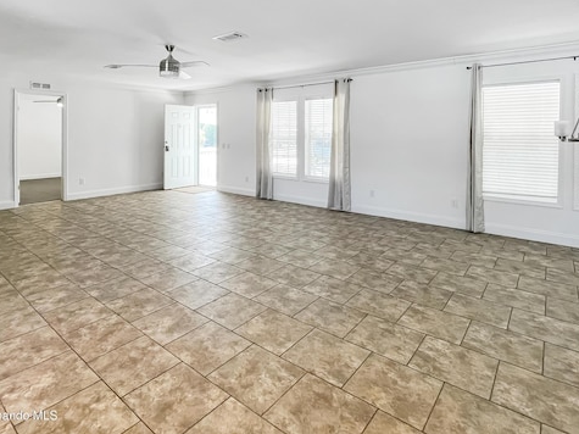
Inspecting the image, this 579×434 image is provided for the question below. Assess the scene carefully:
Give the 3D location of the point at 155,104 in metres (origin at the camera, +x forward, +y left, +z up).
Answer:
(9.05, 3.42, 2.86)

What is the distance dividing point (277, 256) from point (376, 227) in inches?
85.4

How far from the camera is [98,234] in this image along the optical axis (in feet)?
16.4

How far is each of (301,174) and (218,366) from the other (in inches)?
224

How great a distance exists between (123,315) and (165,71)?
10.4 feet

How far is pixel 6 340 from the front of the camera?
2314 mm

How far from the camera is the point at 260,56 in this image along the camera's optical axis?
17.5ft

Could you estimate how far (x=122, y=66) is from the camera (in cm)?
577

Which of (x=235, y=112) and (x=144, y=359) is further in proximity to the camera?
(x=235, y=112)

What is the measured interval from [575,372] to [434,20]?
3.32 meters

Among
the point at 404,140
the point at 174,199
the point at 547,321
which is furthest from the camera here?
the point at 174,199

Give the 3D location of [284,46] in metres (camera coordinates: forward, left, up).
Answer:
(4.81, 0.08, 2.23)

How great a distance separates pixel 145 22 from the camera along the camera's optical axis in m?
3.65

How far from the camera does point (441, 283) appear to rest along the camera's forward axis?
142 inches

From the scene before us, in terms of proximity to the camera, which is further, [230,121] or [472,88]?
[230,121]

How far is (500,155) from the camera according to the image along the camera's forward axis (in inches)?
213

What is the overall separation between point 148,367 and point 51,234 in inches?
149

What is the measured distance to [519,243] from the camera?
16.8 feet

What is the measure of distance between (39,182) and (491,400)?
11.7 metres

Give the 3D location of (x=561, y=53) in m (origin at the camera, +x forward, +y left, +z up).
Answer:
(4.84, -3.35, 2.04)

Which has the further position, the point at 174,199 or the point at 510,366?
the point at 174,199

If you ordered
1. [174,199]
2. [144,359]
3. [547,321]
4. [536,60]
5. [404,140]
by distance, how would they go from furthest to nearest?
1. [174,199]
2. [404,140]
3. [536,60]
4. [547,321]
5. [144,359]

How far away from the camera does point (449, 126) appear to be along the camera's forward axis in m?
5.74
